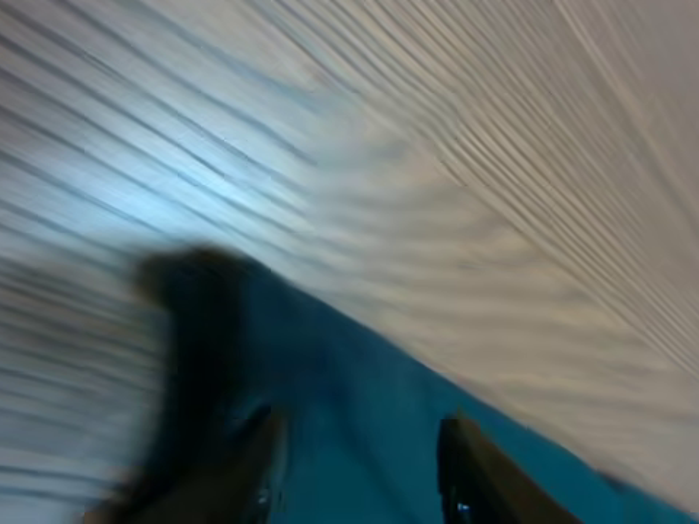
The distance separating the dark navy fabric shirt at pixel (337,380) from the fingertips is 2.7 in.
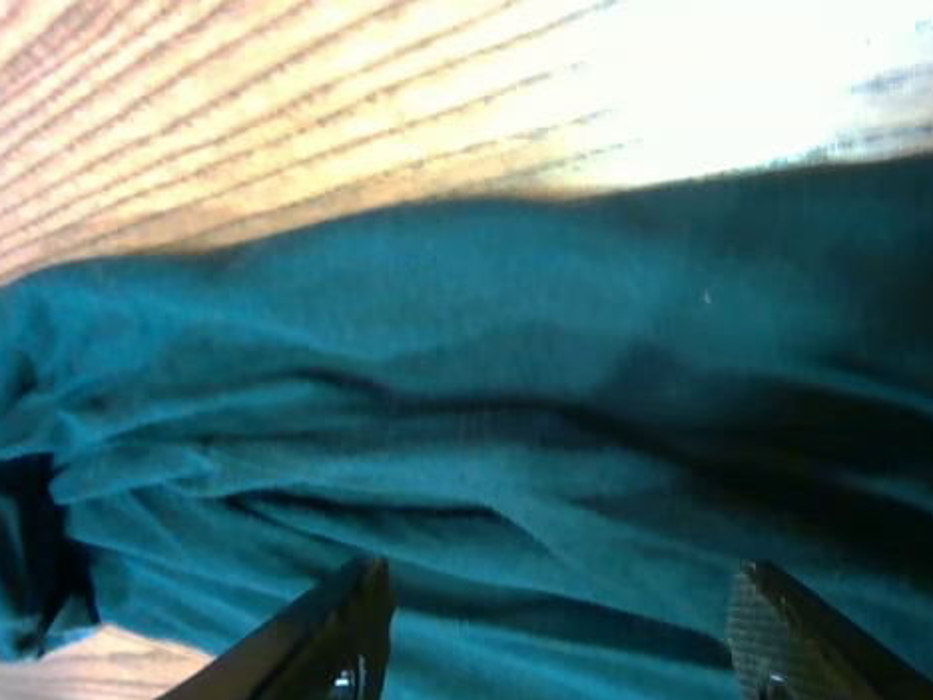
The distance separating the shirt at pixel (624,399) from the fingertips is 2.5 in.
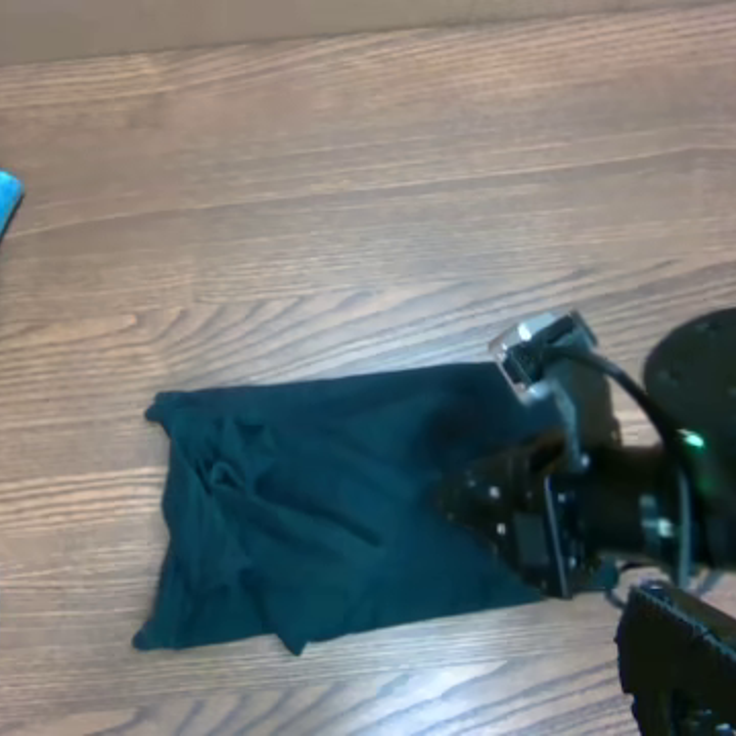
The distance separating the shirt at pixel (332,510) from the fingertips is 15.2 in.
